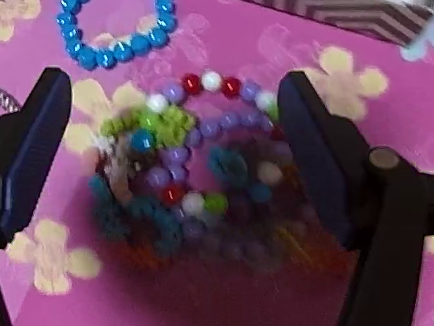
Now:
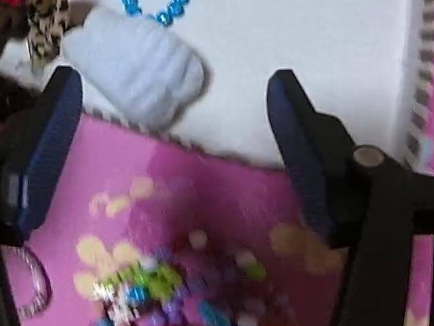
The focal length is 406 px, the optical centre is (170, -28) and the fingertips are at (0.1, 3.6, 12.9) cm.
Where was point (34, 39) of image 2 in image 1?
out of view
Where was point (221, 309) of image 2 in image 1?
[238, 155]
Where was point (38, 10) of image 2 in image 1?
out of view
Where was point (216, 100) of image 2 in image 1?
out of view
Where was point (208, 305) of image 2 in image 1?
[222, 152]
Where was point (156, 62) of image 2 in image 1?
out of view
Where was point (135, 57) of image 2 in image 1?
out of view
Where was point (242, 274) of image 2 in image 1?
[263, 115]
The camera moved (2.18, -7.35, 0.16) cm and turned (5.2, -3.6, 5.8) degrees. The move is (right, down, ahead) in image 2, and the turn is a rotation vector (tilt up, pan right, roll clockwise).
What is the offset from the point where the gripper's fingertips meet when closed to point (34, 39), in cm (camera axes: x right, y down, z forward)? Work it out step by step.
Match in image 1: out of view, so can't triangulate
Depth ≈ 27.4 cm
Right of the camera ≈ -9.6 cm
Down from the camera ≈ 4.8 cm
From the fingertips = (right, down, depth) - fingertips = (-9.6, 4.8, 27.4) - (0.1, 3.6, 12.9) = (-9.7, 1.2, 14.5) cm
Is that point where the fingertips would close? no
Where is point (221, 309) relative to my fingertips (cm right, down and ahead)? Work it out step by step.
Match in image 1: (238, 155)
Lens distortion: too large to triangulate
Depth ≈ 14.0 cm
Right of the camera ≈ 2.4 cm
Down from the camera ≈ 15.7 cm
From the fingertips = (right, down, depth) - fingertips = (2.4, 15.7, 14.0) - (0.1, 3.6, 12.9) = (2.3, 12.1, 1.1) cm
Is that point where the fingertips would close? no
